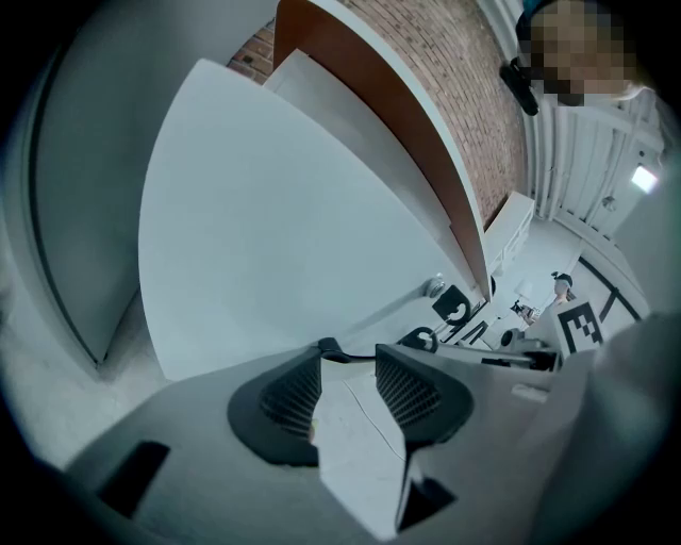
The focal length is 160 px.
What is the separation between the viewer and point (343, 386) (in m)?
0.637

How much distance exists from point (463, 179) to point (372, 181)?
96 millimetres

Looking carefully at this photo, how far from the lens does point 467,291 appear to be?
0.566 m

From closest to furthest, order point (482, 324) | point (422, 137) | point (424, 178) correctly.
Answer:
point (422, 137) → point (424, 178) → point (482, 324)

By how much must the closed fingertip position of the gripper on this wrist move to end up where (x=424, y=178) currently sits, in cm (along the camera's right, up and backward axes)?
(9.4, 17.5, -7.2)

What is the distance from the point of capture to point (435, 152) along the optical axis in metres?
0.122

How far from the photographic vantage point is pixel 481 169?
0.891 metres

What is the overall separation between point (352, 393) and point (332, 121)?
34.06 inches

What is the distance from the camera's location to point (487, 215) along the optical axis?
4.177 ft

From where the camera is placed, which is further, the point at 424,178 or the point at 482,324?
the point at 482,324

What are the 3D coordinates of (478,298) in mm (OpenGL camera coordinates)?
(707, -146, -712)

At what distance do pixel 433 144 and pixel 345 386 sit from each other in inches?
33.05

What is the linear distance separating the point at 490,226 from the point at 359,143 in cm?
188.5

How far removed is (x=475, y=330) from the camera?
0.927 meters

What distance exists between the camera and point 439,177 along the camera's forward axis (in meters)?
0.158

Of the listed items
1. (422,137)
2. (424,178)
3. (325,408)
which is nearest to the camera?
(422,137)

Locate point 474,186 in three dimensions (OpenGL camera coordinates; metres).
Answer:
(0.994, 0.656, -0.969)

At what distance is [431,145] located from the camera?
0.116 meters

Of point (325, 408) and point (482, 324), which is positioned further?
point (482, 324)

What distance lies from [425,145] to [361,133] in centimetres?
6.3

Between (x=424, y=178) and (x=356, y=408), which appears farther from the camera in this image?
(x=356, y=408)

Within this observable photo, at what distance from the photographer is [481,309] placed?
1.162 m

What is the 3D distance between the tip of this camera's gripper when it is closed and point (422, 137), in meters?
0.187

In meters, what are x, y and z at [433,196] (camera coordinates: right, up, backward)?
(0.128, 0.109, -0.205)

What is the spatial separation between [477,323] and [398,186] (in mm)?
1561

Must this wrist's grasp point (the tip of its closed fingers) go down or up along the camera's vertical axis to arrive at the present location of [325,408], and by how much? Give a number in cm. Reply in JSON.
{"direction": "down", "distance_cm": 47.5}
